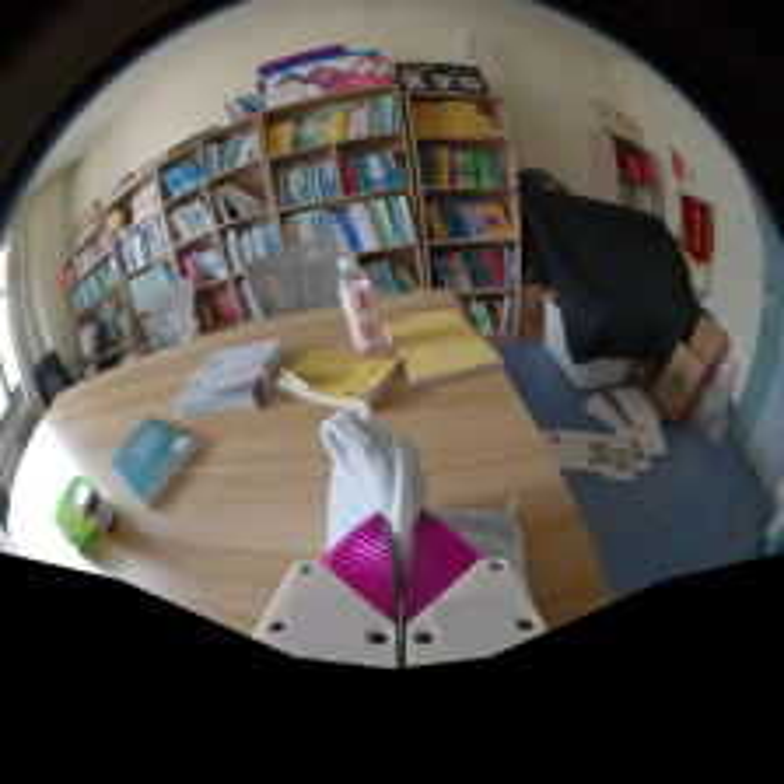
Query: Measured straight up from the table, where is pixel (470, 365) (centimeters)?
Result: 1.6 cm
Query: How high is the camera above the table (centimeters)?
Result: 32.8 cm
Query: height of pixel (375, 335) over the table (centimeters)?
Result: 5.7 cm
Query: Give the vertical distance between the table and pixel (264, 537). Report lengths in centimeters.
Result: 0.0 cm
